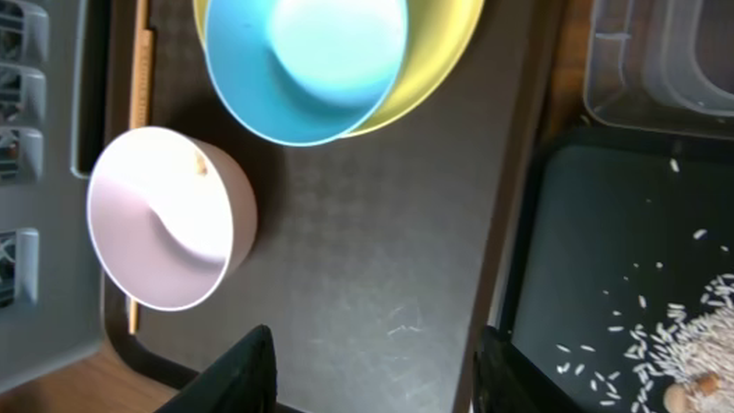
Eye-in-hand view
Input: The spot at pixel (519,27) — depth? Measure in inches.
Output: 9.6 inches.
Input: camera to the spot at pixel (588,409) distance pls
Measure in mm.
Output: 262 millimetres.
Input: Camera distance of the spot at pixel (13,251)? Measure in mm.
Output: 312 millimetres.
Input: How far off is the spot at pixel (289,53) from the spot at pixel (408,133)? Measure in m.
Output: 0.092 metres.
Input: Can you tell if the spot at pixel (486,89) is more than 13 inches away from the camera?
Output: No.
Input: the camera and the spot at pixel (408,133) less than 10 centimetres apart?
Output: No.
